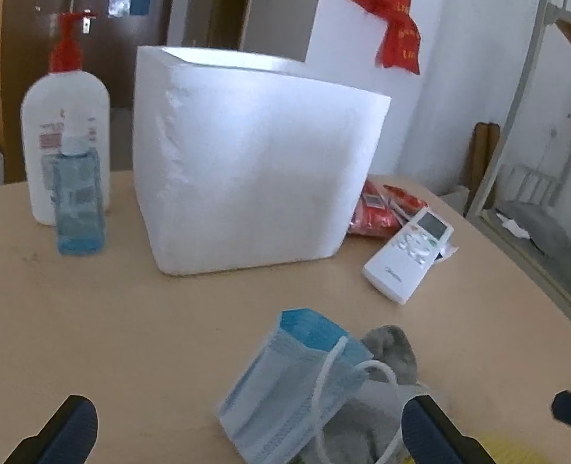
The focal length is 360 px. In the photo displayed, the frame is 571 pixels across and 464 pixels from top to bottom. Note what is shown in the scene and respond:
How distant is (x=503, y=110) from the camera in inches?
83.53

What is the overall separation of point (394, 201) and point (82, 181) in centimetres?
36.9

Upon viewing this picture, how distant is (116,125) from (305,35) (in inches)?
84.21

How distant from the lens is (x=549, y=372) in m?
0.279

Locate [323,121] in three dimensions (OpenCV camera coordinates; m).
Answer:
(0.028, -0.079, 0.251)

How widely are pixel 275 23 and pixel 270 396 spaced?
1.916 m

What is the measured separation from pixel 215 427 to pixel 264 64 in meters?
0.351

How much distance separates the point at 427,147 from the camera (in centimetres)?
203.4

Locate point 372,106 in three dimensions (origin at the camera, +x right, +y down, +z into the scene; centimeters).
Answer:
(6.8, -9.8, 26.3)

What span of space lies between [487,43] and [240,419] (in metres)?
2.429

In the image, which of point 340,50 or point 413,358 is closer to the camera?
point 413,358

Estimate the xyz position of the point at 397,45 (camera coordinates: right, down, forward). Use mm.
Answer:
(535, -894, 1493)

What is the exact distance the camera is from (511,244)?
1.318 m

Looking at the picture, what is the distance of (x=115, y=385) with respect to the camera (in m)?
0.180

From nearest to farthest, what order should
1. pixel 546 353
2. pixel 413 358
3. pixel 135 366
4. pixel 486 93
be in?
pixel 135 366 → pixel 413 358 → pixel 546 353 → pixel 486 93

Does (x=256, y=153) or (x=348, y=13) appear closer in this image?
(x=256, y=153)

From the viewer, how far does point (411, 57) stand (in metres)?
1.533

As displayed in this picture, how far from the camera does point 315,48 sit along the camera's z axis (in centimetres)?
144.1

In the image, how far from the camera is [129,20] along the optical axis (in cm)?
300.1

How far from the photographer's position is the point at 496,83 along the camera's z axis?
6.446ft

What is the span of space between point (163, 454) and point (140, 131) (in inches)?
10.48

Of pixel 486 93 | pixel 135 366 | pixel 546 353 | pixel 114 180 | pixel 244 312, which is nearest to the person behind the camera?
pixel 135 366

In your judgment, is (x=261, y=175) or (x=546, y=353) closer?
(x=261, y=175)
